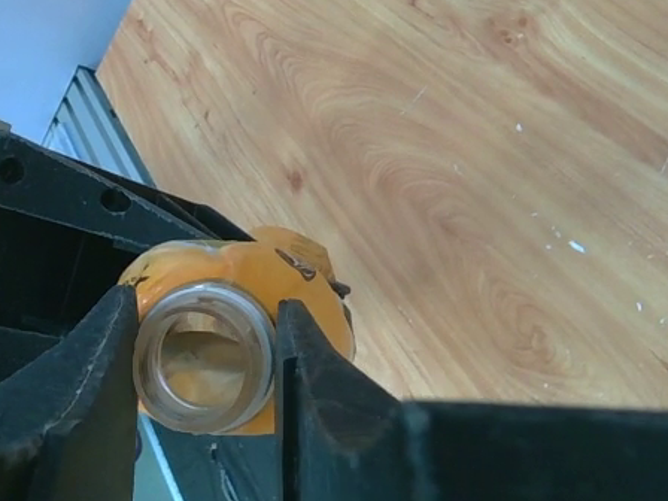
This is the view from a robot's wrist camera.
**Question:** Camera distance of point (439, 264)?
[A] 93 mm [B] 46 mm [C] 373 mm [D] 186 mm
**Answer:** C

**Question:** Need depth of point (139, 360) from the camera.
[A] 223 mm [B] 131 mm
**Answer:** B

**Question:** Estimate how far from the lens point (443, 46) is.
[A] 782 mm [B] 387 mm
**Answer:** B

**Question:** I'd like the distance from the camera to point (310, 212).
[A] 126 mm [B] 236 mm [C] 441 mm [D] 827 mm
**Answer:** C

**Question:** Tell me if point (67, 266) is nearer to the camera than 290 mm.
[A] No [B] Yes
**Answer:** B

